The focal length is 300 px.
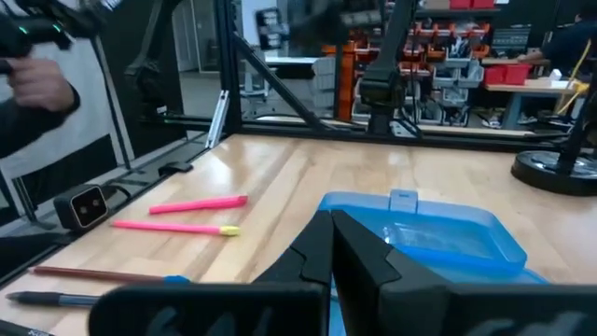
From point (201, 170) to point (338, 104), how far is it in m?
2.046

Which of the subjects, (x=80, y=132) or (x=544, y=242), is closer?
(x=544, y=242)

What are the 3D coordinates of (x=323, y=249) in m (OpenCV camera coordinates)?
(0.006, 0.019, 0.073)

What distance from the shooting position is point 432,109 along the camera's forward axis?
214.5 cm

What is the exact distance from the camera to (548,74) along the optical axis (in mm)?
1989

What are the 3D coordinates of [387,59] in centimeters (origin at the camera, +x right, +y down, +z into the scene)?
(18.1, -22.7, 62.3)

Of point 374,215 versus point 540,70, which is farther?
point 540,70

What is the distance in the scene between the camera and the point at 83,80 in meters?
2.053

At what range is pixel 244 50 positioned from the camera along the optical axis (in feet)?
2.181

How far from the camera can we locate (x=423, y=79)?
6.768ft

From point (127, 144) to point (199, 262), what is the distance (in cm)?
253.4

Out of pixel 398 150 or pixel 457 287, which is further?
pixel 398 150

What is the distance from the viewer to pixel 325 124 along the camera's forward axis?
2.296ft

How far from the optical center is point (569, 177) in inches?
17.66

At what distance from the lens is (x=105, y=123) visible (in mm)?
2254

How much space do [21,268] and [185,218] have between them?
0.169m

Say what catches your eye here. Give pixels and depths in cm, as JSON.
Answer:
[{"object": "box", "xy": [421, 229], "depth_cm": 37.4}]

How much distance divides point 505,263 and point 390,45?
0.487m
